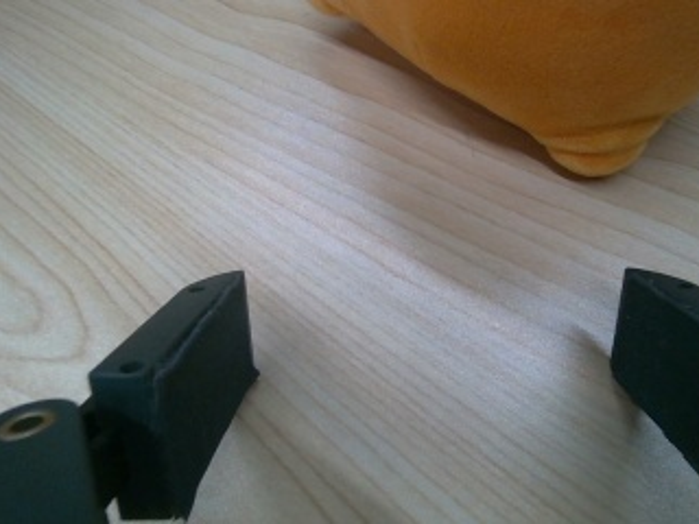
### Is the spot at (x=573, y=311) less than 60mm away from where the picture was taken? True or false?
false

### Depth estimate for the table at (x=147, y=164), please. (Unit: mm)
135

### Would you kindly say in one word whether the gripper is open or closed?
Open

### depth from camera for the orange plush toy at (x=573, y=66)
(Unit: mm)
91

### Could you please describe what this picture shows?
A dark two-fingered gripper is positioned over a pale surface with wood grain, with a soft orange object partly in view at the top right.

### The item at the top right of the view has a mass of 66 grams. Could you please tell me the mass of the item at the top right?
66 grams

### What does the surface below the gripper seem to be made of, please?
It seems to be made of wood or a wood-look laminate.

